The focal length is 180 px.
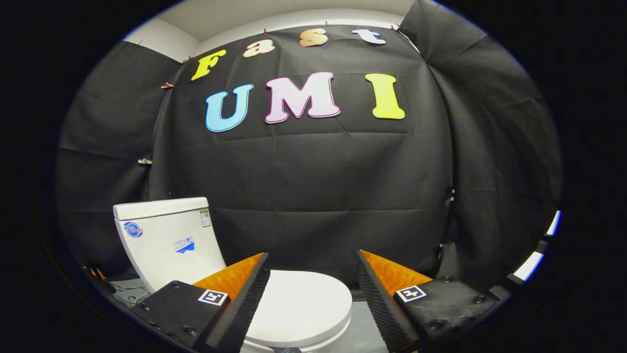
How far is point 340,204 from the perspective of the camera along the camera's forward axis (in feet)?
2.428

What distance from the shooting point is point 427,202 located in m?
0.687

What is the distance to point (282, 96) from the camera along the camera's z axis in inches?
31.24

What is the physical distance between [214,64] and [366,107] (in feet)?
3.773

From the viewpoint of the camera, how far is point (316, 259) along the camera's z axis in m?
0.738

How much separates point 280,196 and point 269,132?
1.153 feet

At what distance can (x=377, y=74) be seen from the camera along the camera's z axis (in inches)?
28.62

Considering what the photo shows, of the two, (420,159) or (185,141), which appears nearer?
(420,159)

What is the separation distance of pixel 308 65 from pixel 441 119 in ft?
2.558

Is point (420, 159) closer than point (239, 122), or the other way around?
point (420, 159)

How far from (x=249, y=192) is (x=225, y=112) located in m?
0.531

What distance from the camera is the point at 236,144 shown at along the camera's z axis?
31.98 inches

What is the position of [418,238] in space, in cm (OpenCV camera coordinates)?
(50.5, 33.4, 68.5)

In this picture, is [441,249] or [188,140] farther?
[188,140]

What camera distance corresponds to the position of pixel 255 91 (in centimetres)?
81.6

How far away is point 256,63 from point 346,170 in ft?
3.035

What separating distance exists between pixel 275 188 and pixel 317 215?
0.231m

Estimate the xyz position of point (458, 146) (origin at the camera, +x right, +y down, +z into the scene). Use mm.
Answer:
(707, -175, 630)

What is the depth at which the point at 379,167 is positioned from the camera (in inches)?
28.55

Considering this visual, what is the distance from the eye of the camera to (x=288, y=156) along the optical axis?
2.547 feet

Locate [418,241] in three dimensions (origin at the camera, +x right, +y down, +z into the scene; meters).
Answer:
(0.512, 0.355, 0.684)
